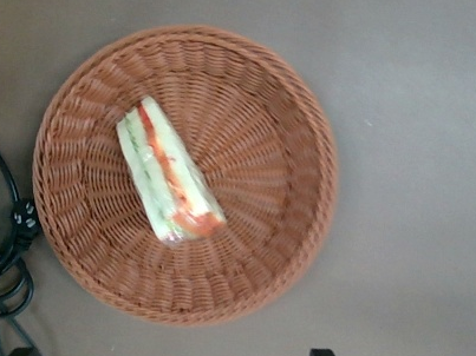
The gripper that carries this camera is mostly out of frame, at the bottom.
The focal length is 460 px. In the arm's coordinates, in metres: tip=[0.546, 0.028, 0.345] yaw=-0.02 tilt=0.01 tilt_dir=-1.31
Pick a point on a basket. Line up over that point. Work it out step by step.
Basket: at (291, 215)
Going straight down, the gripper lands at: (195, 225)
Gap right in the image: about 0.098 m
Gap up in the image: about -0.012 m (as if seen from straight overhead; perspective puts the point's pixel above the landing spot)
Image right, in the arm's axes = (cos(yaw), sin(yaw)) = (cos(-0.02), sin(-0.02)) = (1.000, -0.020)
Image up, in the arm's axes = (-sin(yaw), cos(yaw)) = (0.020, 1.000)
Move = gap right * image right + gap up * image up = 0.098 * (1.000, -0.020) + (-0.012) * (0.020, 1.000) = (0.098, -0.014) m
Goal = tip + move = (0.546, 0.028) + (0.098, -0.014) = (0.644, 0.014) m
Length of the move = sqrt(0.098^2 + (-0.014)^2) = 0.099 m
Lined up already (within 0.02 m)? 0.099 >= 0.02, so no
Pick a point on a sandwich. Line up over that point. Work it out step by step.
Sandwich: at (168, 170)
Going straight down, the gripper lands at: (195, 225)
Gap right in the image: about -0.023 m
Gap up in the image: about 0.044 m
Image right, in the arm's axes = (cos(yaw), sin(yaw)) = (cos(-0.02), sin(-0.02)) = (1.000, -0.020)
Image up, in the arm's axes = (-sin(yaw), cos(yaw)) = (0.020, 1.000)
Move = gap right * image right + gap up * image up = -0.023 * (1.000, -0.020) + 0.044 * (0.020, 1.000) = (-0.022, 0.044) m
Goal = tip + move = (0.546, 0.028) + (-0.022, 0.044) = (0.524, 0.072) m
Length of the move = sqrt((-0.022)^2 + 0.044^2) = 0.049 m
Lined up already (within 0.02 m)? 0.049 >= 0.02, so no
